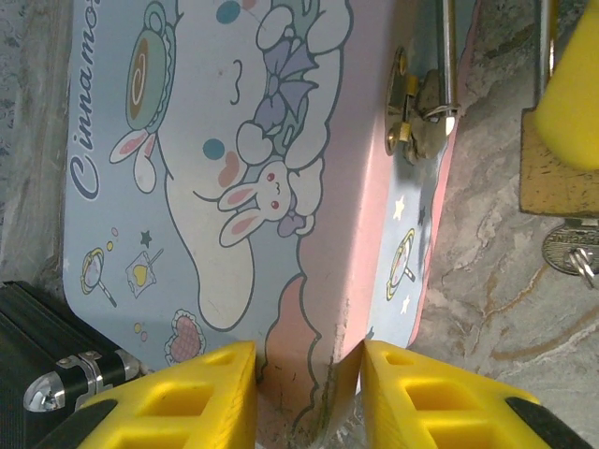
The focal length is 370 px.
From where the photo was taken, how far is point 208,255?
0.100m

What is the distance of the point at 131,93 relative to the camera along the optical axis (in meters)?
0.115

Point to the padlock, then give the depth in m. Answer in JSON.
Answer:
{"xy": [553, 192], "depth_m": 0.083}

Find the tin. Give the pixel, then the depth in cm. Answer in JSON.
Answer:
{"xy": [206, 186], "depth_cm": 9.9}

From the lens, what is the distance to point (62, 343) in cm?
24.4

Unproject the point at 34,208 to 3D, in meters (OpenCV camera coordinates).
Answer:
(-0.259, -0.016, 0.349)

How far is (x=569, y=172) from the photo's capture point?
80 mm

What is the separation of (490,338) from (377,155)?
0.295 feet

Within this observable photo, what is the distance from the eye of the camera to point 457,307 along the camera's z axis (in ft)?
0.441

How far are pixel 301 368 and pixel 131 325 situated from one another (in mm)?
69

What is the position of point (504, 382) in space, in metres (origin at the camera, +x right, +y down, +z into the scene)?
(0.070, 0.055, 0.127)

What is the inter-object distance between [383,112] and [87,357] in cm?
24.3

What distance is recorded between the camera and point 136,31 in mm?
113

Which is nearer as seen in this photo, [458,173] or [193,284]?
[193,284]

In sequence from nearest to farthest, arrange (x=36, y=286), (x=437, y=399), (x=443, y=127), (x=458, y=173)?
(x=437, y=399)
(x=443, y=127)
(x=458, y=173)
(x=36, y=286)

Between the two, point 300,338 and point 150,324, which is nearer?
point 300,338

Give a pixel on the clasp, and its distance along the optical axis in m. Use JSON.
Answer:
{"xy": [412, 131], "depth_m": 0.091}

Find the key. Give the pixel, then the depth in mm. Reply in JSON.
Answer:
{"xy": [564, 249], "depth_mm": 114}

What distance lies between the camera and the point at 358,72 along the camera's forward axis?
0.248 feet

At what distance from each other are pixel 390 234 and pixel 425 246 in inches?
1.45

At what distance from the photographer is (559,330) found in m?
0.117
